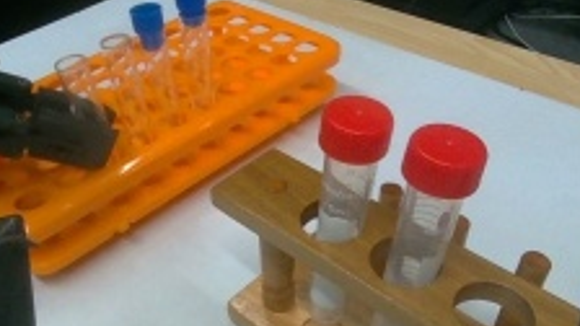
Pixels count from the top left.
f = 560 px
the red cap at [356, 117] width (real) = 19 mm
